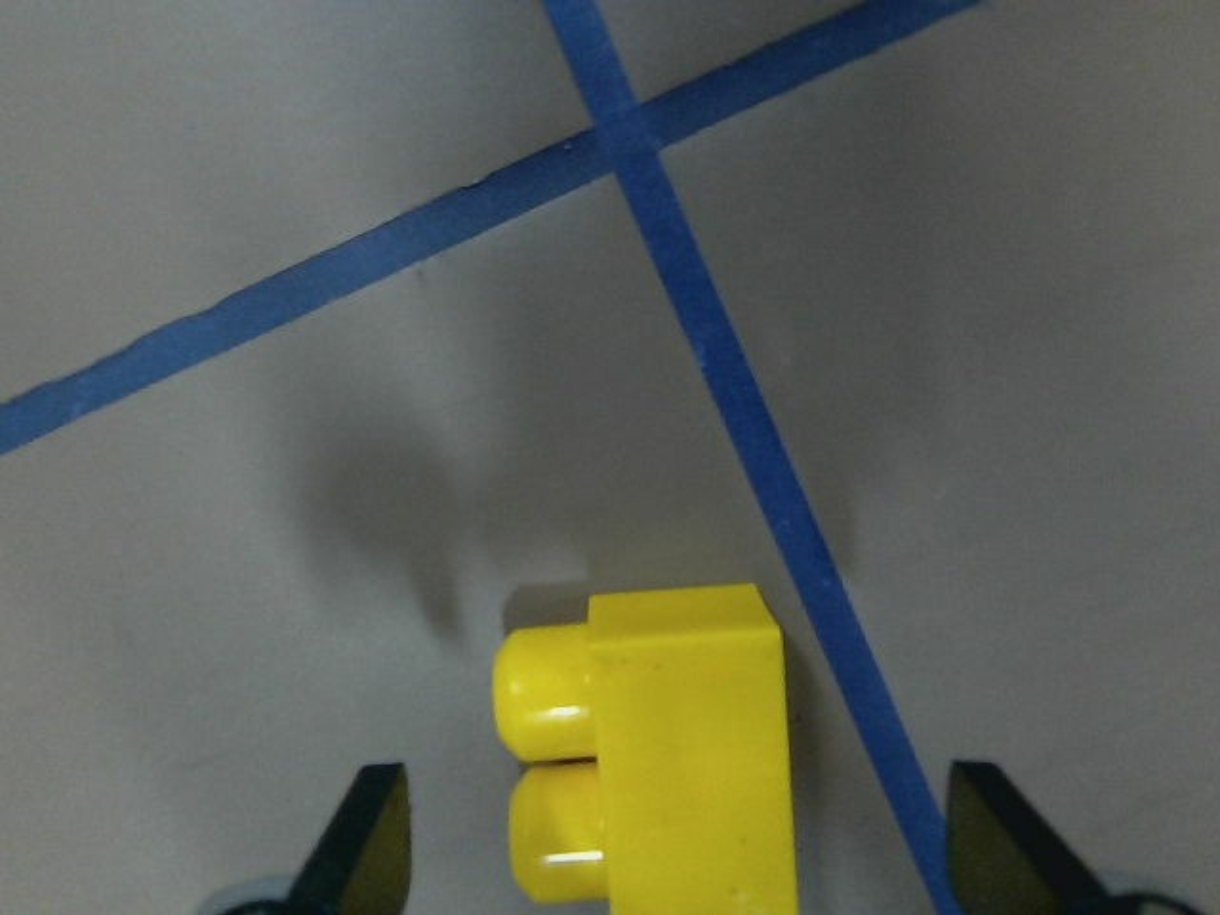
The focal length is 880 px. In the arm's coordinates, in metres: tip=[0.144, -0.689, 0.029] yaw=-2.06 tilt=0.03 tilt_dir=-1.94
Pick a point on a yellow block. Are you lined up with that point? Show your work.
Yellow block: at (668, 744)
Spot straight below the gripper: (678, 755)
Error right in the image ≈ -0.002 m
Error up in the image ≈ 0.002 m
Image right, in the arm's axes = (cos(yaw), sin(yaw)) = (cos(-2.06), sin(-2.06)) = (-0.470, -0.883)
Image up, in the arm's axes = (-sin(yaw), cos(yaw)) = (0.883, -0.470)
Move = error right · image right + error up · image up = -0.002 · (-0.470, -0.883) + 0.002 · (0.883, -0.470) = (0.003, 0.001) m
Target = tip + move = (0.144, -0.689) + (0.003, 0.001) = (0.147, -0.688) m
Distance to move = √(0.003² + 0.001²) = 0.003 m
Lined up (within 0.02 m)? 0.003 < 0.02, so yes
